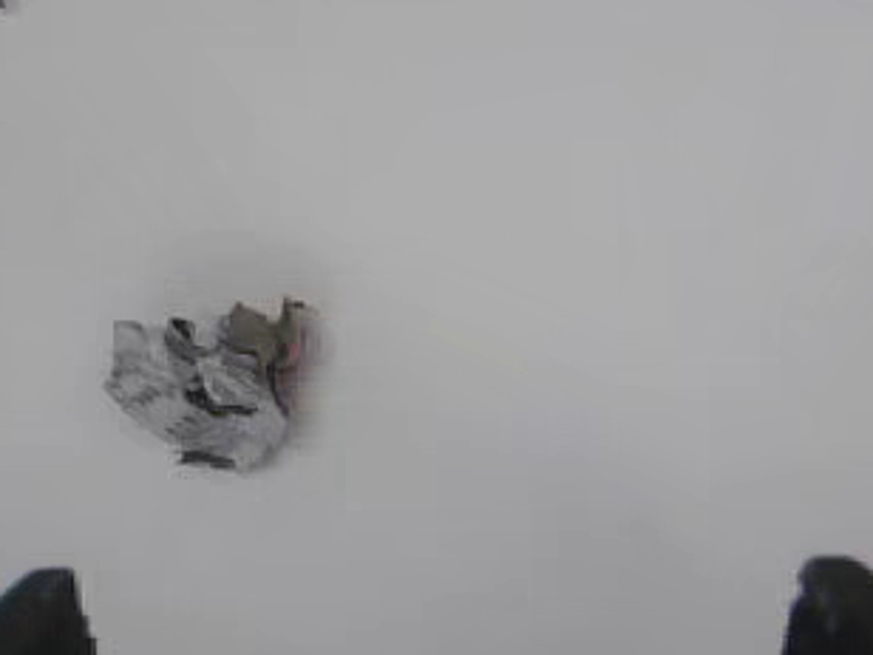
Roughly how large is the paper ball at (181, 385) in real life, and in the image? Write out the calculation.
Real size ~ 4.8 cm
Edge pixels: (106, 385), (299, 385)
Size in pixels = 299 - 106 = 193 px
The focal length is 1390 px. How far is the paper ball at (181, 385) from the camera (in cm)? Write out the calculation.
Distance = focal length * real size / size in pixels = 1390 * 4.8 / 193 = 34.6 cm
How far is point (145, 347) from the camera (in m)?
0.338
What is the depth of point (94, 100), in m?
0.377
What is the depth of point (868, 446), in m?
0.344
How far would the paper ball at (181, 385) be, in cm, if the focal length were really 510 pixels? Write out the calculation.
Distance = focal length * real size / size in pixels = 510 * 4.8 / 193 = 12.7 cm
